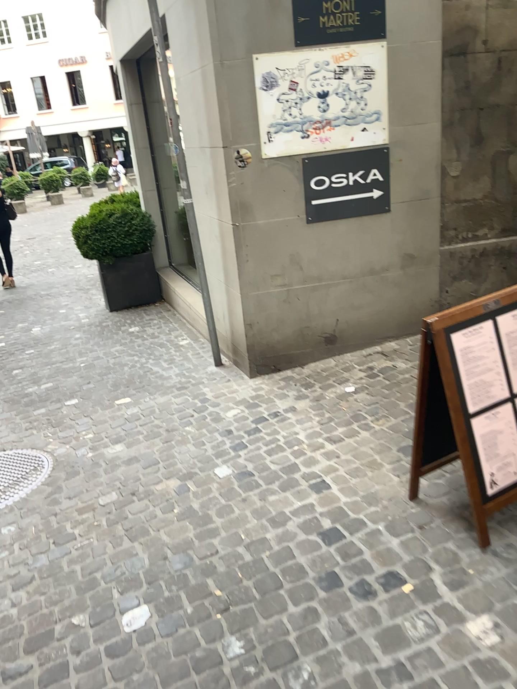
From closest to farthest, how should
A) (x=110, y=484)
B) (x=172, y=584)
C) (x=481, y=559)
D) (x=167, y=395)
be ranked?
(x=481, y=559) < (x=172, y=584) < (x=110, y=484) < (x=167, y=395)

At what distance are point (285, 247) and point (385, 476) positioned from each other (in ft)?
5.56

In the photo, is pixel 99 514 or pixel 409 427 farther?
pixel 409 427

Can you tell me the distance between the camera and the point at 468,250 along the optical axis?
400cm

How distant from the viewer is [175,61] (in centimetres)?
395

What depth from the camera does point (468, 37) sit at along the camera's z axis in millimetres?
3549

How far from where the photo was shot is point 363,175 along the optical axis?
3.64 metres

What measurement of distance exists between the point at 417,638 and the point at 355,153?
276 cm

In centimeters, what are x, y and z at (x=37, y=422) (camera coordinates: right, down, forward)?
(-147, 57, 386)

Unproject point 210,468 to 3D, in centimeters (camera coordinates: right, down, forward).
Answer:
(-24, 67, 292)

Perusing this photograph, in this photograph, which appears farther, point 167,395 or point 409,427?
point 167,395

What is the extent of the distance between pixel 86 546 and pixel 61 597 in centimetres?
30

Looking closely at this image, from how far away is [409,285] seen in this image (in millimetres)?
3941

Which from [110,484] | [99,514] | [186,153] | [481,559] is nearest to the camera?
[481,559]

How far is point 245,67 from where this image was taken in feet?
10.9

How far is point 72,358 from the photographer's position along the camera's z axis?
4.99 meters

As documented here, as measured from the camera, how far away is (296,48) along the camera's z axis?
3.34 m

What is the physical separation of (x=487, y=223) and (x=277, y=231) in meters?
1.49

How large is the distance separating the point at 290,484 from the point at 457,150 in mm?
2482

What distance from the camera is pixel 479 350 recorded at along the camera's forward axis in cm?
204

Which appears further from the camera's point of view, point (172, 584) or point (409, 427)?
point (409, 427)

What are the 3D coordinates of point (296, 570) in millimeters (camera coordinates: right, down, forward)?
(143, 859, 2117)

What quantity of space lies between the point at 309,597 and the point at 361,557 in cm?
26
